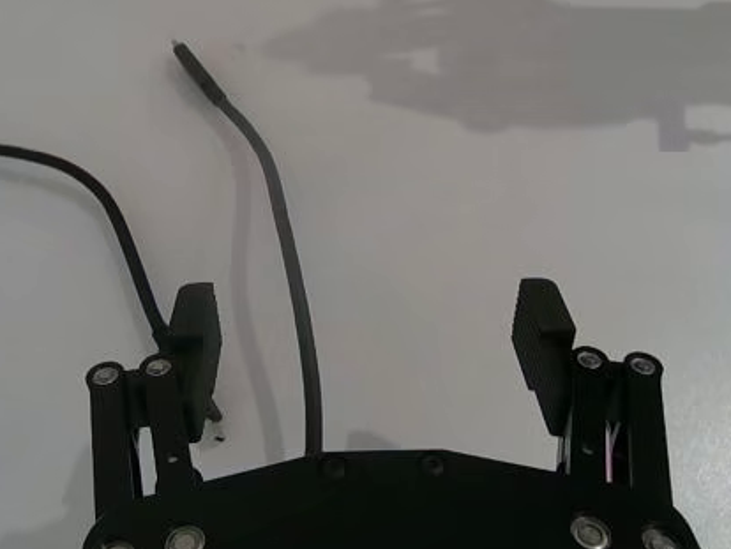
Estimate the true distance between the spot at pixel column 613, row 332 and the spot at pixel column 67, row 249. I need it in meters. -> 0.195 meters
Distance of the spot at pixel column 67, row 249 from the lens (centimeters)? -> 25.3 centimeters
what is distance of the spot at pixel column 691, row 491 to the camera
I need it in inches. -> 8.1 inches
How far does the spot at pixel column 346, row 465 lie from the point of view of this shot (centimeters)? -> 11.5 centimeters
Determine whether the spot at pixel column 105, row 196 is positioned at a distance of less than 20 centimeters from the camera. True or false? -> False
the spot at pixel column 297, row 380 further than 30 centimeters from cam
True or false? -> False
